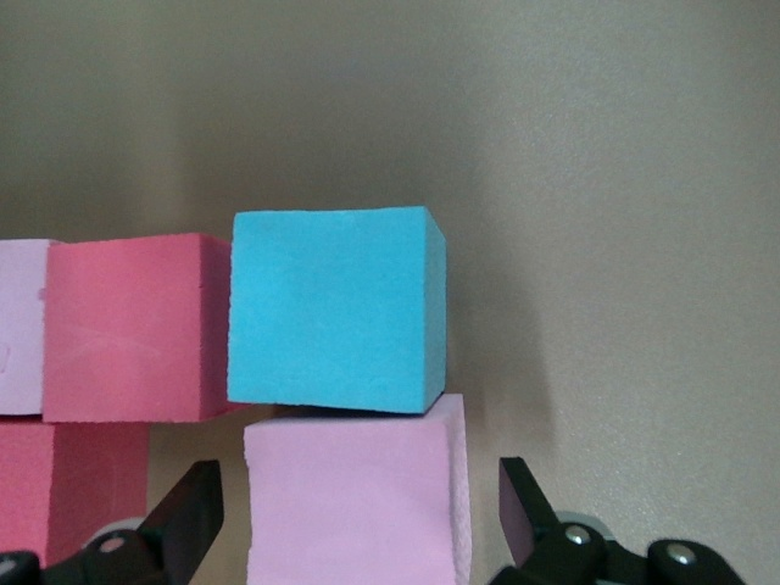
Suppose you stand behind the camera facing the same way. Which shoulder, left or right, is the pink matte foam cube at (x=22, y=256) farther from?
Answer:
right
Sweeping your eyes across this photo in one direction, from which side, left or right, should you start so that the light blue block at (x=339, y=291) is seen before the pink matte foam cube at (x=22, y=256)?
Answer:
right
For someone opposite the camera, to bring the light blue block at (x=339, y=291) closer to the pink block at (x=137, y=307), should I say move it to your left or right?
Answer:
right
